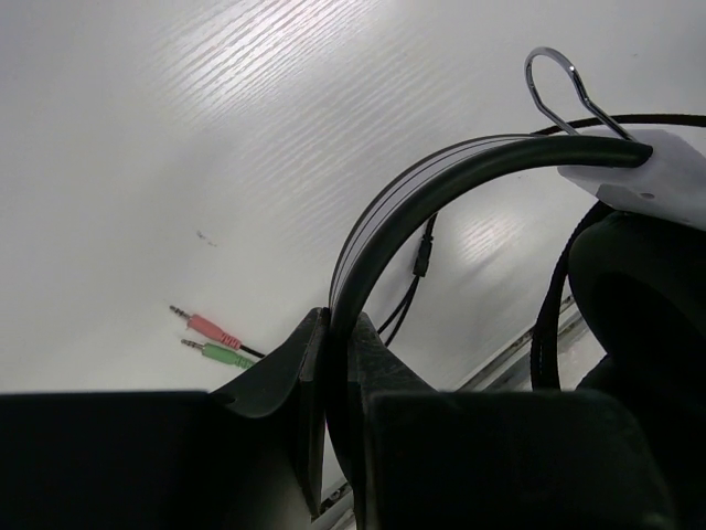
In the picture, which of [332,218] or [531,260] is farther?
[531,260]

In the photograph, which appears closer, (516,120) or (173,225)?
(173,225)

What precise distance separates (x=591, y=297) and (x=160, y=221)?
0.753 feet

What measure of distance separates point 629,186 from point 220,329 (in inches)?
9.01

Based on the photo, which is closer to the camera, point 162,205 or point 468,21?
point 162,205

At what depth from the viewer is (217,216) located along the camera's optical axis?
0.261 metres

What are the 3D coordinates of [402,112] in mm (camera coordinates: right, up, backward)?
(29, 102, -275)

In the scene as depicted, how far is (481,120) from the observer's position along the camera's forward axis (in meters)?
0.288

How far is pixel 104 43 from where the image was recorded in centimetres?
23.4

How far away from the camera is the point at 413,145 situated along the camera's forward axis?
0.280m

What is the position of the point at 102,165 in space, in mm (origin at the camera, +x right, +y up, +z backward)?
(-144, 60, -243)

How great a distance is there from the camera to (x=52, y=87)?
23.2cm

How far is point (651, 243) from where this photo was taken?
13.9cm

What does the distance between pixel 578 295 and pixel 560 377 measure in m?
0.172

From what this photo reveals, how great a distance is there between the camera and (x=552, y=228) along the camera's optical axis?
1.020 feet

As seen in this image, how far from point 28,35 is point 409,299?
26.3cm

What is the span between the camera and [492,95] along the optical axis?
0.940 feet

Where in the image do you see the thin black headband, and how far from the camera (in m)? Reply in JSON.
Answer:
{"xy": [441, 177], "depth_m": 0.116}

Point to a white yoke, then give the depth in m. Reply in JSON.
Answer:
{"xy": [651, 177], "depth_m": 0.117}

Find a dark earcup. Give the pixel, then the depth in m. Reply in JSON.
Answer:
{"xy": [640, 308], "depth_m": 0.155}
